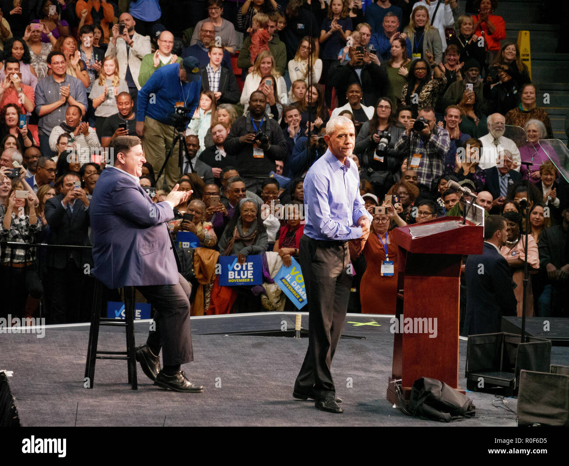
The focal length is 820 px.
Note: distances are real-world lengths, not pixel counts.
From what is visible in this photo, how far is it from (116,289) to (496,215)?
12.5ft

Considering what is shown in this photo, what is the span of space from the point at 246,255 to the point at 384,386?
3.09 meters

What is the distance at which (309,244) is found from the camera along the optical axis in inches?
187

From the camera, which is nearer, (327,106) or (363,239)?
(363,239)

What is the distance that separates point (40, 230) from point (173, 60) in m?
3.27

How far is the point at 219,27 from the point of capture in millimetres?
11078

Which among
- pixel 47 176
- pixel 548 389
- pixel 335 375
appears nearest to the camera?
pixel 548 389

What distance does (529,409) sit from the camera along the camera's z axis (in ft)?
14.0

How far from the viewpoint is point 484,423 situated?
438 centimetres

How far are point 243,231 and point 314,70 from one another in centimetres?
326

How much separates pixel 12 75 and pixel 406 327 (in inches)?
273

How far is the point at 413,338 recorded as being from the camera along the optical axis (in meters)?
4.62

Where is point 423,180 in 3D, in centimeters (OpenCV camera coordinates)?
(157, -60, 922)

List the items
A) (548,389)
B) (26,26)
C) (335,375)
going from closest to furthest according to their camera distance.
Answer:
(548,389) → (335,375) → (26,26)

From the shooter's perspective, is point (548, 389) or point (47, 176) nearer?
point (548, 389)

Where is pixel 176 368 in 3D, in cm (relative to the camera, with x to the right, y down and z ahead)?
(-67, 83, 501)

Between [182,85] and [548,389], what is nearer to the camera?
[548,389]

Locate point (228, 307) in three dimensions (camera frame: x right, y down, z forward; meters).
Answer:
(-0.57, 0.75, 8.20)

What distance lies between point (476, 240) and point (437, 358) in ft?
2.38

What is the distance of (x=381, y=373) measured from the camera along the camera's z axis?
573 cm

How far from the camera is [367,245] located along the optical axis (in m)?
7.92

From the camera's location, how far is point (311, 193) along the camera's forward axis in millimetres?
4684

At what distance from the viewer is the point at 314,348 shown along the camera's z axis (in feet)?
15.4
